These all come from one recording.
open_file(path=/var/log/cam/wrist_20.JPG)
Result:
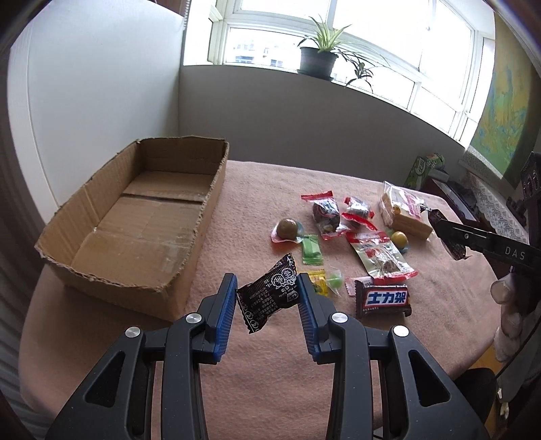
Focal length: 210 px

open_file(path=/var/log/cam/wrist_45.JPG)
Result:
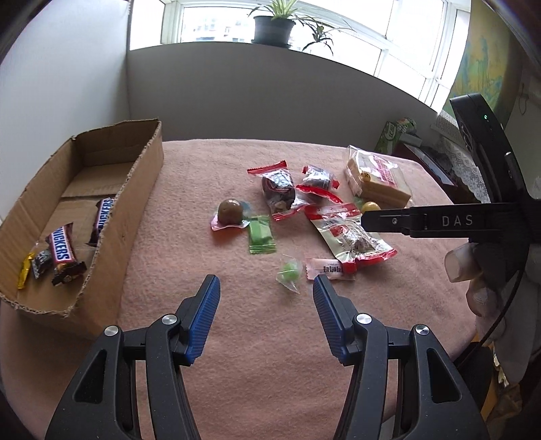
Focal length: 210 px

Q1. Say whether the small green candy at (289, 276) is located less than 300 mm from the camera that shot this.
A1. Yes

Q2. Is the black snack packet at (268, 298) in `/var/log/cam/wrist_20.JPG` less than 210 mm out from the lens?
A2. Yes

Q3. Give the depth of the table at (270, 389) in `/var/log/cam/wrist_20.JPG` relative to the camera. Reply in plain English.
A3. The camera's distance to the table at (270, 389) in `/var/log/cam/wrist_20.JPG` comes out to 121 mm.

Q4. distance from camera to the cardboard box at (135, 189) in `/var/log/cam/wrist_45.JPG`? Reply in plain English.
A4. The estimated depth of the cardboard box at (135, 189) in `/var/log/cam/wrist_45.JPG` from the camera is 155 mm.

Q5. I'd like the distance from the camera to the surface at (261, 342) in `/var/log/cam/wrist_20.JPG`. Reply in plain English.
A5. Measured from the camera, the surface at (261, 342) in `/var/log/cam/wrist_20.JPG` is 151 mm away.

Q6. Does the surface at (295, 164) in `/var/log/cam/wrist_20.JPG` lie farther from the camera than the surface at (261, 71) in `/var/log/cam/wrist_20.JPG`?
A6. Yes

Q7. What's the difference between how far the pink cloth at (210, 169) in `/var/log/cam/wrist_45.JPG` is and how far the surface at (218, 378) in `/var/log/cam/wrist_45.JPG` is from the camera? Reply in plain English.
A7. The depth gap between the surface at (218, 378) in `/var/log/cam/wrist_45.JPG` and the farther pink cloth at (210, 169) in `/var/log/cam/wrist_45.JPG` is 152 mm.

